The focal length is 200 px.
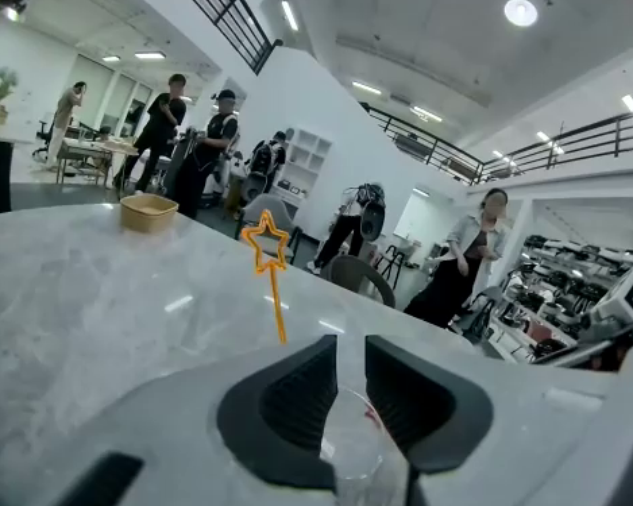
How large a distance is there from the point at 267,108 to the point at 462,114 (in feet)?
20.41

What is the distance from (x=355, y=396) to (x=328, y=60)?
851.7 centimetres

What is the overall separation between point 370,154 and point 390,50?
14.335 ft

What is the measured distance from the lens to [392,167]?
135.29 inches

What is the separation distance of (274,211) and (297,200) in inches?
68.14

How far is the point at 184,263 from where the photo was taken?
0.41 metres

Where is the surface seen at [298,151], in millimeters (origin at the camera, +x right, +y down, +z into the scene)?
(-372, -1877, 3563)

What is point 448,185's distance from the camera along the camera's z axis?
4.49 meters

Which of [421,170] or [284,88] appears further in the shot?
[421,170]

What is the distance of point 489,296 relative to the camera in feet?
7.29

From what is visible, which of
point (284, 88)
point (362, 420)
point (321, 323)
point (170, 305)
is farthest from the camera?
point (284, 88)

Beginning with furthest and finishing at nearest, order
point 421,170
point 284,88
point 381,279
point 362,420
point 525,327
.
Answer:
point 421,170 > point 284,88 > point 525,327 > point 381,279 > point 362,420

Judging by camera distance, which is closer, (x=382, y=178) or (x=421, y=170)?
(x=382, y=178)

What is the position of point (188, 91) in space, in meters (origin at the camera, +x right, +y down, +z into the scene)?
(-2.764, -3.162, 3.174)

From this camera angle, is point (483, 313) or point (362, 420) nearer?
point (362, 420)

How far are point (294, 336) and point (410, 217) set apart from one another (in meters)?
5.90

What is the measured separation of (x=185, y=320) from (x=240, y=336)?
0.09 meters

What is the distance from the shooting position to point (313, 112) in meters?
3.38

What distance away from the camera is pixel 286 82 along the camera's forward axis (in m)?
3.37

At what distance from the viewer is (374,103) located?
6348 mm

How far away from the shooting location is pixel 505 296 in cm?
235.0

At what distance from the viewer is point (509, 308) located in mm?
2410

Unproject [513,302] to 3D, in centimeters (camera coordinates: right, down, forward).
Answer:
(285.1, 82.5, 214.0)
